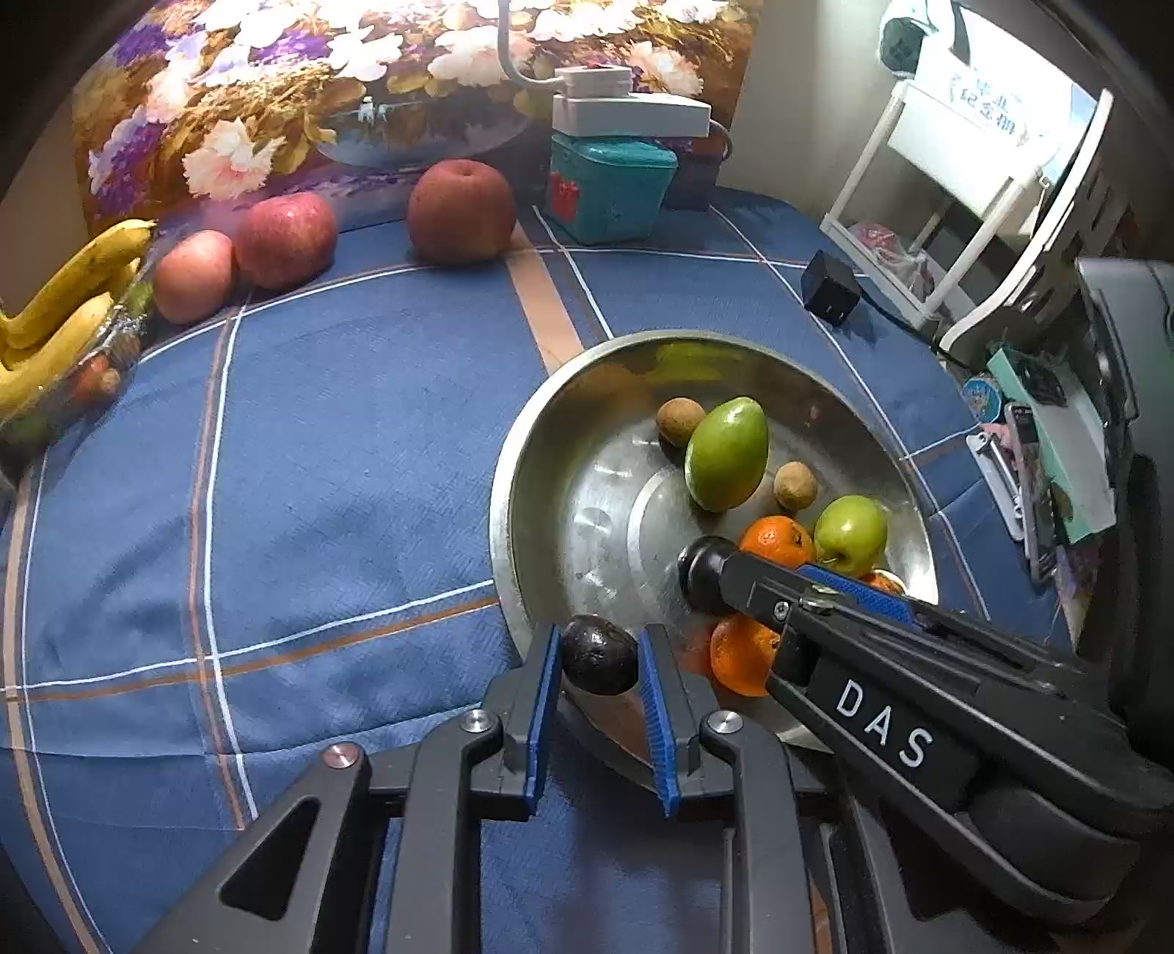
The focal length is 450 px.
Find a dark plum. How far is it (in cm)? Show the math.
Location: (598, 654)
Edge pixels: (600, 617), (600, 696)
Span in the image = 696 - 617 = 79 px
Actual span ≈ 2.3 cm
Distance = focal length * actual span / span in the image = 450 * 2.3 / 79 = 13.1 cm
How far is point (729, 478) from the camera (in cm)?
19.1
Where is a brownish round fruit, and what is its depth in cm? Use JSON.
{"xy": [460, 212], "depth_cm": 22.4}
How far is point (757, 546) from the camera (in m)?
0.187
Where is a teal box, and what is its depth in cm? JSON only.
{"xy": [609, 187], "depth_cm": 25.9}
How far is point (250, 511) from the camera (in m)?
0.169
